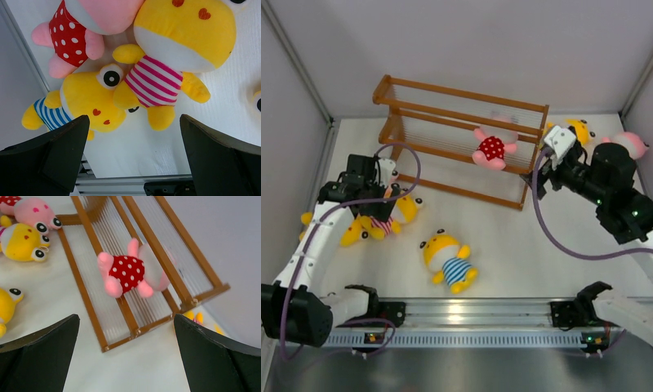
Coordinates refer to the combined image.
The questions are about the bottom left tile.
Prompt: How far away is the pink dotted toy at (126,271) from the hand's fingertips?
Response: The gap is 18.4 centimeters.

